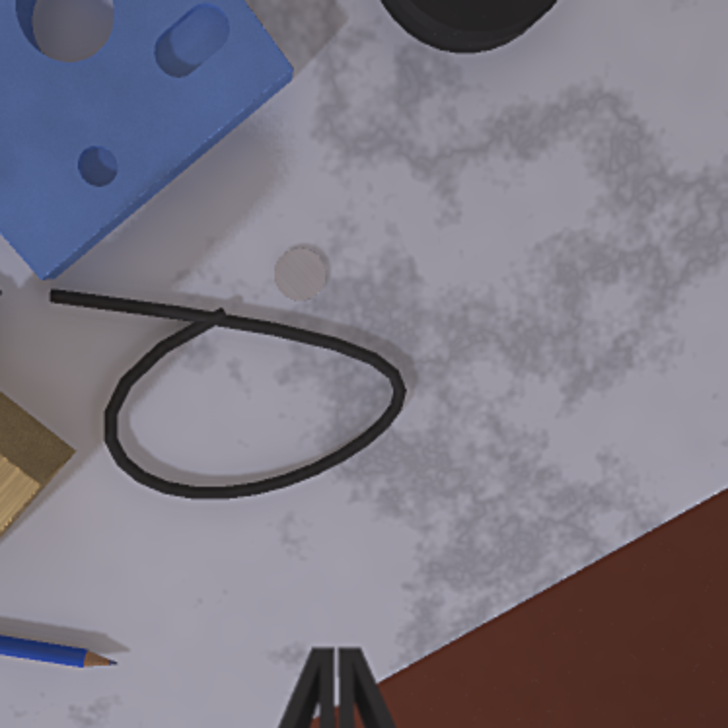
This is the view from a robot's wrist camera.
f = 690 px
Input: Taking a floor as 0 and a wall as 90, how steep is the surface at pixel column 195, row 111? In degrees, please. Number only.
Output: 0
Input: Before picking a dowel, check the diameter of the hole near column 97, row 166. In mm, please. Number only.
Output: 16
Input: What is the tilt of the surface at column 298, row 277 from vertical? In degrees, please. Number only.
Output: 90
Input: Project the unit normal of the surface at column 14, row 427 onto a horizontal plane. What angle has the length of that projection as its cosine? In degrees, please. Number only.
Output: 0
